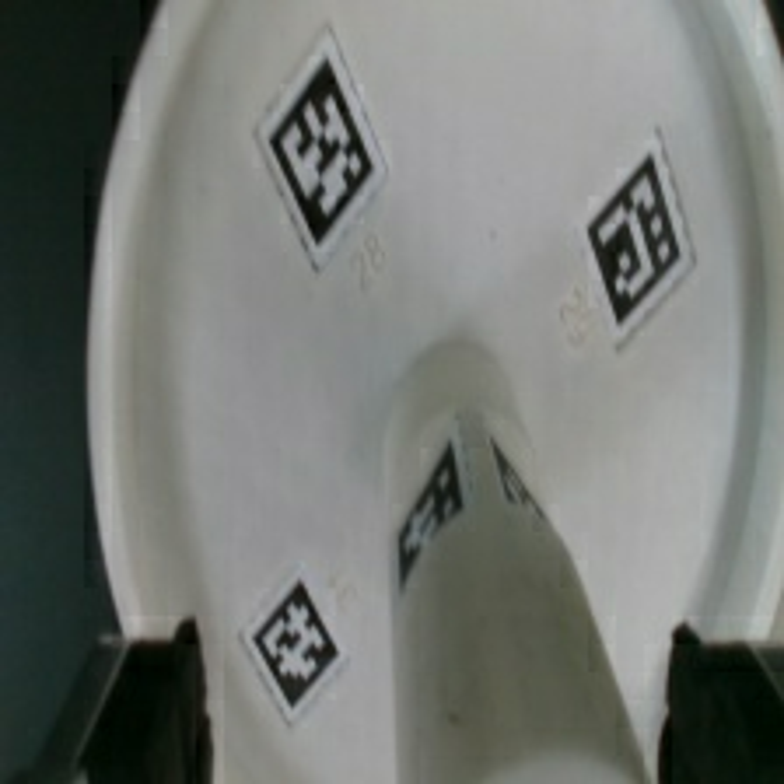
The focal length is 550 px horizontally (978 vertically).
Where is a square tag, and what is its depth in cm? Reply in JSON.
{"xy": [320, 145], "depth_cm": 15.1}
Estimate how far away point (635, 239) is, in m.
0.160
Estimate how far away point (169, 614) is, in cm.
17.3
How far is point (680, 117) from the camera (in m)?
0.153
